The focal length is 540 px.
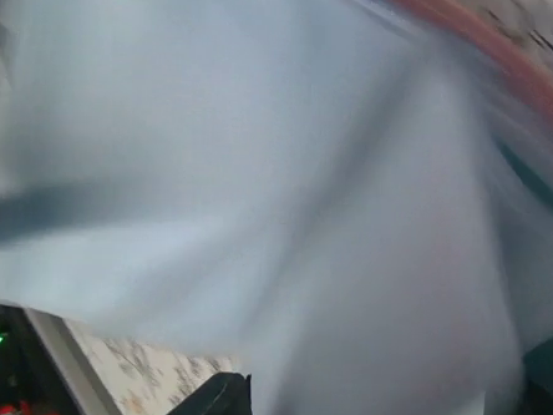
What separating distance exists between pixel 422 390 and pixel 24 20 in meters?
0.159

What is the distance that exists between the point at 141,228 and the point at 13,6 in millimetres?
78

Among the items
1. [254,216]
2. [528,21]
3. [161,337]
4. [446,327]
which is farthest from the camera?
[161,337]

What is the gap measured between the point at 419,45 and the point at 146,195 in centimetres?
11.4

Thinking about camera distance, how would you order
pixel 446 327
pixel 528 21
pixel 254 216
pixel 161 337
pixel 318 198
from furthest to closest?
pixel 161 337
pixel 254 216
pixel 318 198
pixel 446 327
pixel 528 21

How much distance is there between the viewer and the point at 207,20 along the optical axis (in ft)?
0.455

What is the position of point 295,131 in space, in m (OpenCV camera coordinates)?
(0.005, -0.018, 0.126)

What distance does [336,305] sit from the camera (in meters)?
0.128

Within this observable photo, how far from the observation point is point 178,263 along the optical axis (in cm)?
18.1

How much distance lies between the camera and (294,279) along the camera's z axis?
0.139 m

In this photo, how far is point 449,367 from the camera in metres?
0.106

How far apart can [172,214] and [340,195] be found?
74 mm

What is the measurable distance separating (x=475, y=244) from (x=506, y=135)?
0.021 meters

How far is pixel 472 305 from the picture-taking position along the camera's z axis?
9.9cm

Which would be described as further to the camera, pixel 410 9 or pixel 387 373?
pixel 387 373

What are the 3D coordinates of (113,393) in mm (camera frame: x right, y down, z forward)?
(-83, 97, 294)

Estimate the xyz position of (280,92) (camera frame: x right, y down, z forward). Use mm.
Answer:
(1, -27, 126)

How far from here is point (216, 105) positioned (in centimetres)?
14.5

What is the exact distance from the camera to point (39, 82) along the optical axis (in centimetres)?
18.8

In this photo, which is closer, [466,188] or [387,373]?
[466,188]

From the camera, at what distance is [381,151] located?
107mm

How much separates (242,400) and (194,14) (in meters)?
0.097

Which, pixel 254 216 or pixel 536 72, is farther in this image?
pixel 254 216
